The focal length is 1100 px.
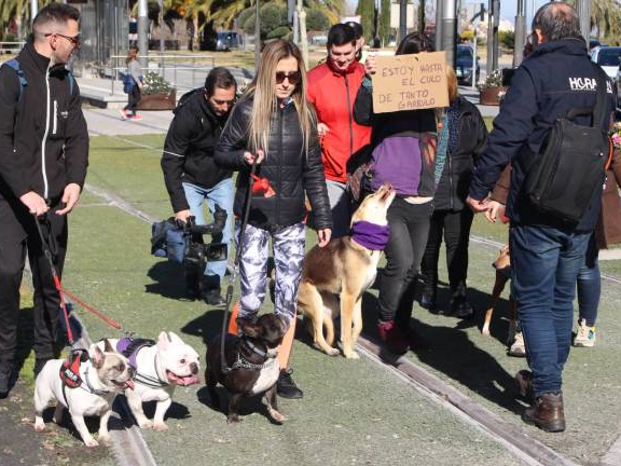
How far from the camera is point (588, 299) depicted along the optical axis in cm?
689

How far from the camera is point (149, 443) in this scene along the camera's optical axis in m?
5.23

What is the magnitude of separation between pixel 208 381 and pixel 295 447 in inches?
27.4

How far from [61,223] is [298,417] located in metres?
1.69

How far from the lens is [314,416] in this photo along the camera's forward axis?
5682mm

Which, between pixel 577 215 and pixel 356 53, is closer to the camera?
pixel 577 215

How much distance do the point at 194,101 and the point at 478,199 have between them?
274 cm

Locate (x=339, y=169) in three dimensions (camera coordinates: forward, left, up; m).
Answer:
(6.98, -0.18, 0.40)

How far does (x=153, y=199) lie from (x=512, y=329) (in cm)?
750

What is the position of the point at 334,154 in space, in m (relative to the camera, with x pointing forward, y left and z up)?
(6.94, -0.15, 0.49)

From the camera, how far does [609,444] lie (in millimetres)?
5319

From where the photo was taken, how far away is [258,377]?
5339mm

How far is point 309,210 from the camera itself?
6373mm

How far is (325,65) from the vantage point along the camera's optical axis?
274 inches

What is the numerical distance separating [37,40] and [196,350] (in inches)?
88.5

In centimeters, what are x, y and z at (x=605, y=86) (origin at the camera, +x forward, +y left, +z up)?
(542, -144, 71)

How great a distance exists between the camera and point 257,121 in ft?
18.6

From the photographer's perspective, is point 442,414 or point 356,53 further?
point 356,53

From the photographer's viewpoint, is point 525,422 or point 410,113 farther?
point 410,113

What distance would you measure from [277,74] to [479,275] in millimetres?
4214

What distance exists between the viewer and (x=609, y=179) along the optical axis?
22.2ft
